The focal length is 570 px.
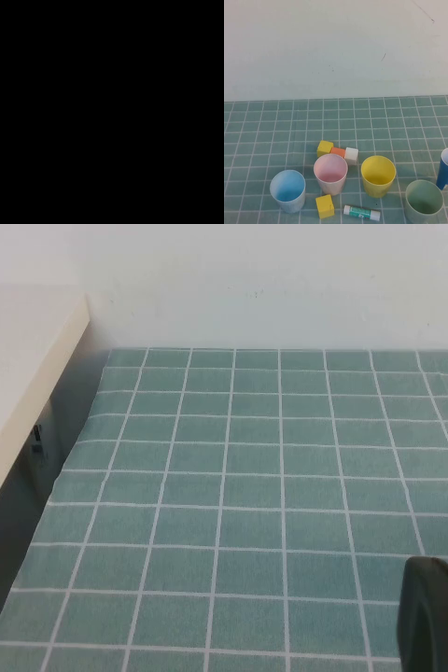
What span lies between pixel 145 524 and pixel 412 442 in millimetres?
236

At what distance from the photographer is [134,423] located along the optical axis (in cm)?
51.2

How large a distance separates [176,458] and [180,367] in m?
0.15

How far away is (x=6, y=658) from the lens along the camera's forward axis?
1.086 ft

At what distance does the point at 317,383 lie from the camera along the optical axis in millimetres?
560

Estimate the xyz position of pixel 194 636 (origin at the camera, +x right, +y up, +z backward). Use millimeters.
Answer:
(-18, -113, -339)

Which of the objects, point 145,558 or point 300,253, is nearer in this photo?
point 145,558

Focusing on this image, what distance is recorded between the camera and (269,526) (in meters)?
0.41

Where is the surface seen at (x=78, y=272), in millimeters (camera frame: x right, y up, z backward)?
(-147, 178, -585)

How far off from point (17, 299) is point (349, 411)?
1.159 ft

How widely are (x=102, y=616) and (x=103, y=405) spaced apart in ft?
0.78

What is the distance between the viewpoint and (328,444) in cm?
48.3

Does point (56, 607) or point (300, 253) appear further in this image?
point (300, 253)

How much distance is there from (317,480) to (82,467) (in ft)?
0.62

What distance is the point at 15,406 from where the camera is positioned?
440 mm

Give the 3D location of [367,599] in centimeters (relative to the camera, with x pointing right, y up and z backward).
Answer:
(9.0, -9.6, -35.8)

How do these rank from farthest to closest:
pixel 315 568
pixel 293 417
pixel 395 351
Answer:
pixel 395 351 → pixel 293 417 → pixel 315 568

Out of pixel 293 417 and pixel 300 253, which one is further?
pixel 300 253

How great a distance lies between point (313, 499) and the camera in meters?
0.43

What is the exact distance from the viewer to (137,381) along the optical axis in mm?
566

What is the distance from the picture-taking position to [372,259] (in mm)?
553

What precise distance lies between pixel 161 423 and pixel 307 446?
5.20 inches

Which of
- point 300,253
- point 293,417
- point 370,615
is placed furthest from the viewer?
point 300,253
